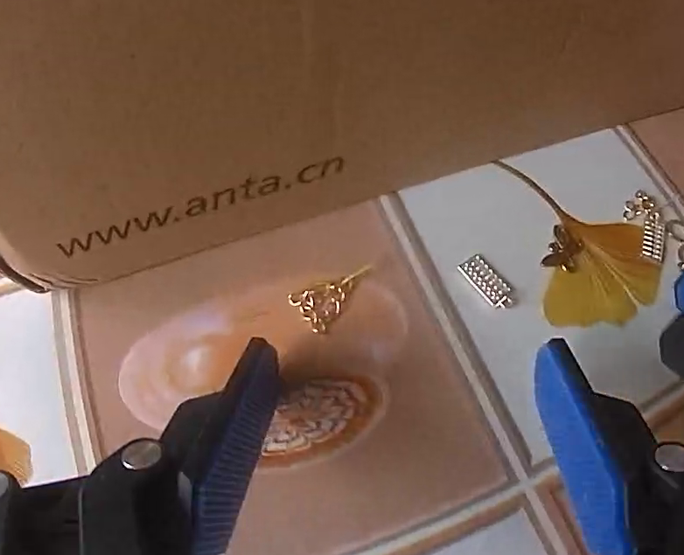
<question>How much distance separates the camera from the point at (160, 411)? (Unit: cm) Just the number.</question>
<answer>12.6</answer>
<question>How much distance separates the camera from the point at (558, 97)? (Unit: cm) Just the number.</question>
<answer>14.6</answer>
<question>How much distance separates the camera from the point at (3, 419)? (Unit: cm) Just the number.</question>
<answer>12.1</answer>
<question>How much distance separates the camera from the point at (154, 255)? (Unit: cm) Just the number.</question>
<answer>13.9</answer>
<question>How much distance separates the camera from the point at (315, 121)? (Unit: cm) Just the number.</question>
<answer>11.8</answer>
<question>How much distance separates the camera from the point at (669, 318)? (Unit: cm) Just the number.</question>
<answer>13.9</answer>
